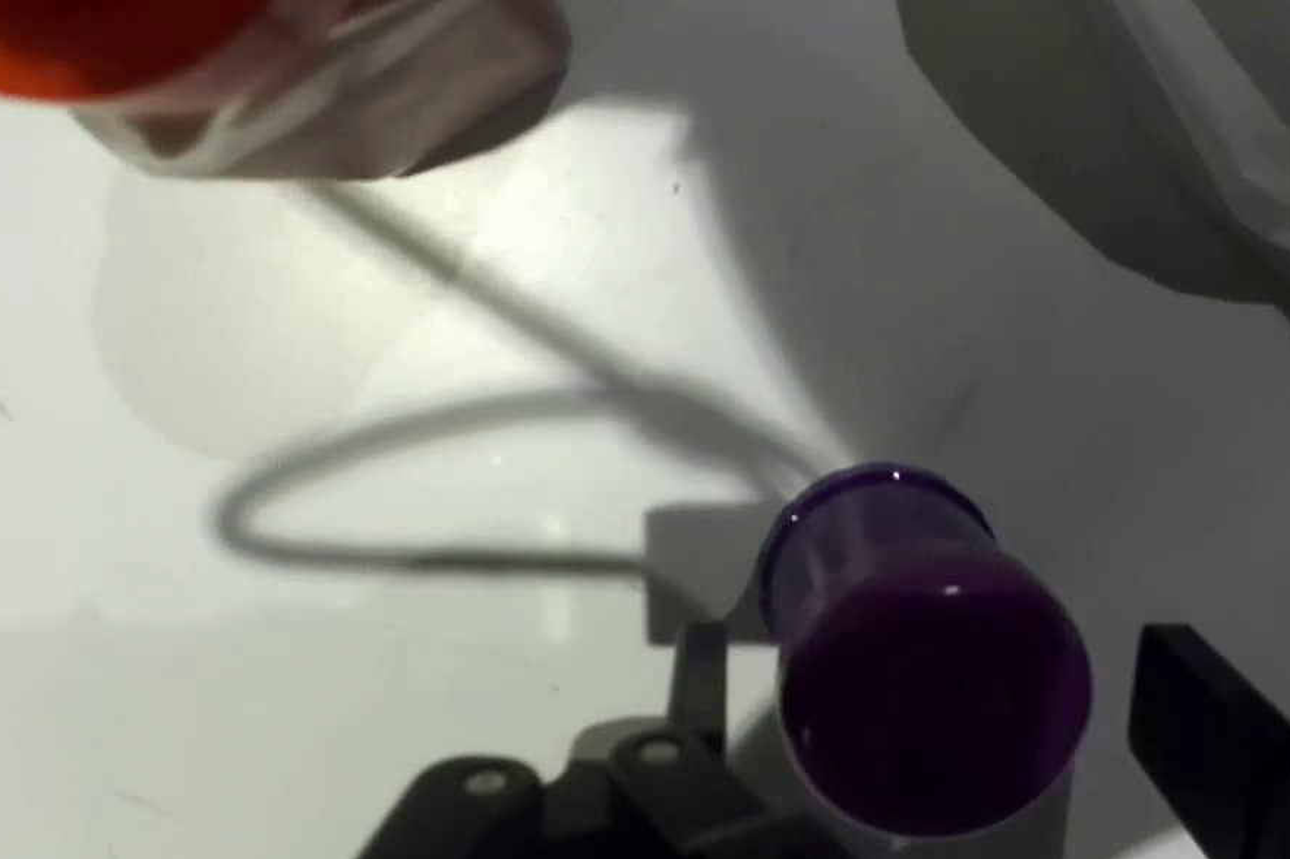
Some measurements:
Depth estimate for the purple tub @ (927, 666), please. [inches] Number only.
5.8

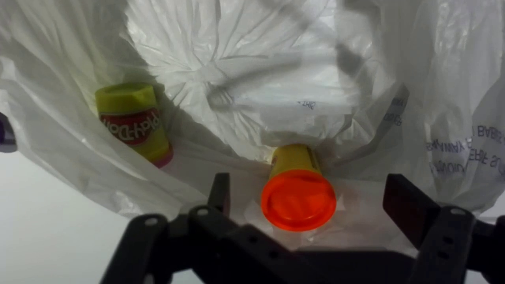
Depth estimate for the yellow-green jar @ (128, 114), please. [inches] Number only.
7.4

